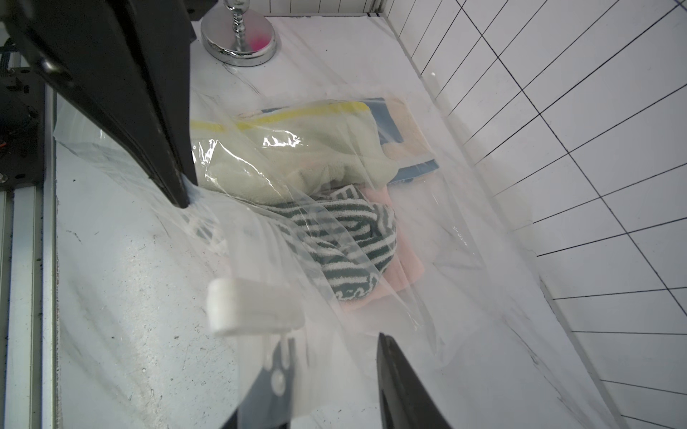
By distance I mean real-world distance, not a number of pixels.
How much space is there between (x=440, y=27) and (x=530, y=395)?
68.9cm

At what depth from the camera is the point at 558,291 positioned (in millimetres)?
439

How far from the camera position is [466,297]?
1.364 feet

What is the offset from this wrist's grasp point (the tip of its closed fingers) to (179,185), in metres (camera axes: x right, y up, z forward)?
(-0.080, 0.064, 0.027)

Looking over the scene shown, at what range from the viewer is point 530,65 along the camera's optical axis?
0.409 m

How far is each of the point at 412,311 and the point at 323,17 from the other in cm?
68.0

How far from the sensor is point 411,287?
1.304 feet

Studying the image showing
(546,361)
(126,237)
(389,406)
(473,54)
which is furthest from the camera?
(473,54)

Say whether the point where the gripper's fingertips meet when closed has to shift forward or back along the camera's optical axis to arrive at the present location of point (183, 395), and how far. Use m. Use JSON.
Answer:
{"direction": "forward", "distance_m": 0.184}

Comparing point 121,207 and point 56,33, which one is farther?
point 121,207

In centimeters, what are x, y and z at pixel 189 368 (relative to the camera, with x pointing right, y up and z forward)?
(-17.6, -17.3, 29.0)

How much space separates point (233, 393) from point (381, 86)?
23.93 inches

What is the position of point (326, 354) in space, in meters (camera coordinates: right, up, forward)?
(-0.012, -0.180, 0.330)

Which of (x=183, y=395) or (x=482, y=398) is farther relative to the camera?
(x=482, y=398)

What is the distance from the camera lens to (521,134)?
17.52 inches

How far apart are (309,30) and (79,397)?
720 millimetres

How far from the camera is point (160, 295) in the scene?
31.0 cm

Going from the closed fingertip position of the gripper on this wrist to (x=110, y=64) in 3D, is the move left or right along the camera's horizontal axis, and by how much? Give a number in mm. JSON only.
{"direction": "left", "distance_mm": 81}

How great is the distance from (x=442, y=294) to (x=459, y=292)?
0.035 metres

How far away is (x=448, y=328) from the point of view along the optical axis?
0.388 m

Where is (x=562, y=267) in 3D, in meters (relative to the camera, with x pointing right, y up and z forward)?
(0.406, -0.089, 0.428)

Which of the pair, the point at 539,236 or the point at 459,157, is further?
the point at 459,157

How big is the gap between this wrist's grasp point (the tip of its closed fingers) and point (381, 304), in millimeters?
300

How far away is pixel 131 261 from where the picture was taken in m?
0.317

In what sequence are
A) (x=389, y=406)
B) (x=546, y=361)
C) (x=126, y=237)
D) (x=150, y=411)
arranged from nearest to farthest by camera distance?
(x=389, y=406) → (x=150, y=411) → (x=126, y=237) → (x=546, y=361)

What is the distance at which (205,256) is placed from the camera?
341mm

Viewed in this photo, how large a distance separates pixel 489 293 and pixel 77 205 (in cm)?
65.2
